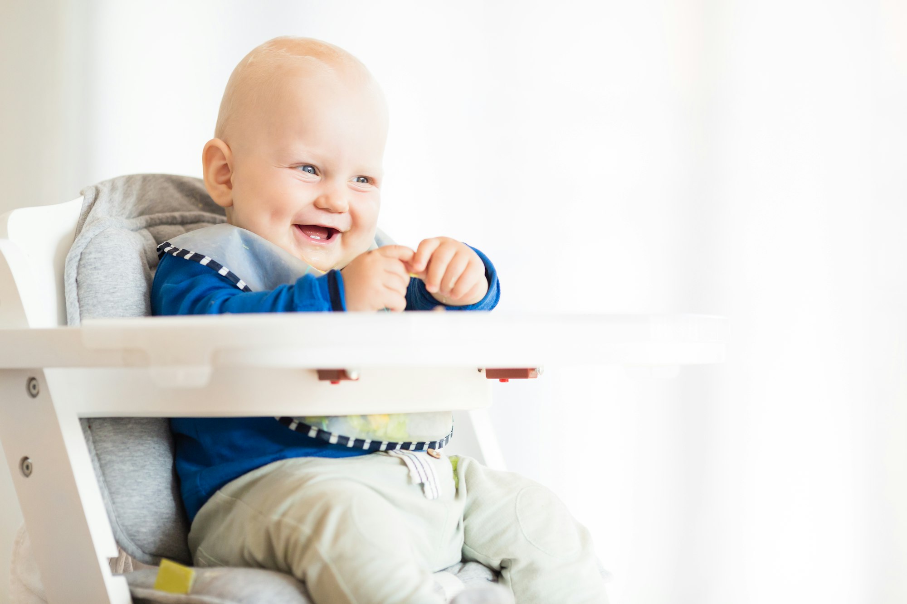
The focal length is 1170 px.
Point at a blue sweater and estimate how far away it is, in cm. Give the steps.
Location: (255, 435)
Opposite edges: (176, 468), (472, 248)
Apparent size = √((472 − 176)² + (468 − 248)²) = 369 px
Actual size ≈ 27.8 cm
Depth = focal length × actual size ÷ apparent size = 1170 × 27.8 ÷ 369 = 88.1 cm
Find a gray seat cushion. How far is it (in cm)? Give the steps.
Location: (147, 442)
Opposite edges: (99, 185), (216, 598)
Apparent size = √((216 − 99)² + (598 − 185)²) = 429 px
Actual size ≈ 33.0 cm
Depth = focal length × actual size ÷ apparent size = 1170 × 33.0 ÷ 429 = 90.0 cm
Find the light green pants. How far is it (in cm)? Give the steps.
Location: (395, 529)
Opposite edges: (199, 515), (591, 544)
Apparent size = √((591 − 199)² + (544 − 515)²) = 393 px
Actual size ≈ 28.5 cm
Depth = focal length × actual size ÷ apparent size = 1170 × 28.5 ÷ 393 = 84.8 cm
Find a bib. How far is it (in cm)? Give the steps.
Location: (285, 269)
Opposite edges: (209, 229), (408, 449)
Apparent size = √((408 − 209)² + (449 − 229)²) = 297 px
Actual size ≈ 23.0 cm
Depth = focal length × actual size ÷ apparent size = 1170 × 23.0 ÷ 297 = 90.6 cm
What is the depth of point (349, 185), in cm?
99.0
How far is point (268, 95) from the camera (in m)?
0.97
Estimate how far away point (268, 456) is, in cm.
86.7
